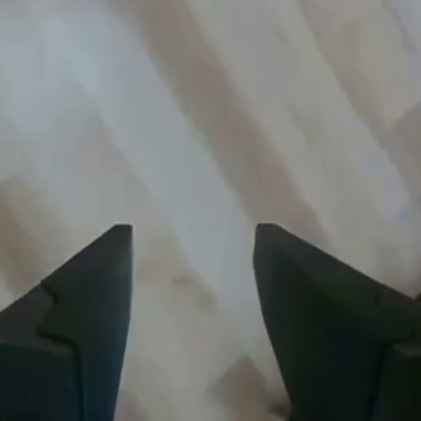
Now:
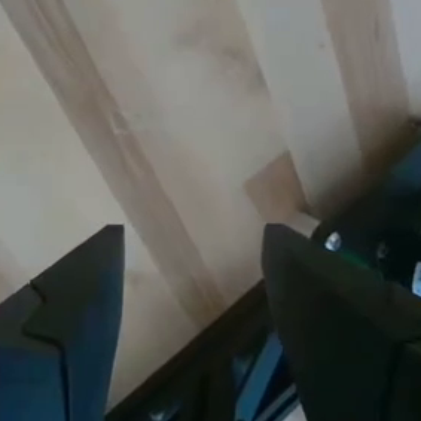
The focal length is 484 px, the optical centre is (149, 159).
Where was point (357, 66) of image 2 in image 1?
hidden
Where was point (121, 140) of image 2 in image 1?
hidden
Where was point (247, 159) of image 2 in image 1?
[207, 367]
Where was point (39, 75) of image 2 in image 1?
hidden
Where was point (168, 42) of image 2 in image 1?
hidden
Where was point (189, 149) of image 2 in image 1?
[152, 363]
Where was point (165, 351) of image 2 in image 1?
out of view
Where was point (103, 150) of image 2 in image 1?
hidden
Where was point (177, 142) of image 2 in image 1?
[140, 357]
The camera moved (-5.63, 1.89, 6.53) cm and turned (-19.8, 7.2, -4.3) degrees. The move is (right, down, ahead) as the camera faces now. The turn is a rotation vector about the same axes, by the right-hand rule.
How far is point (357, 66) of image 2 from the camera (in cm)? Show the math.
Match in image 1: hidden, so can't triangulate
Depth by eye ≈ 25.2 cm
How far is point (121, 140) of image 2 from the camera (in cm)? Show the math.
Match in image 1: hidden, so can't triangulate
Depth by eye ≈ 20.0 cm
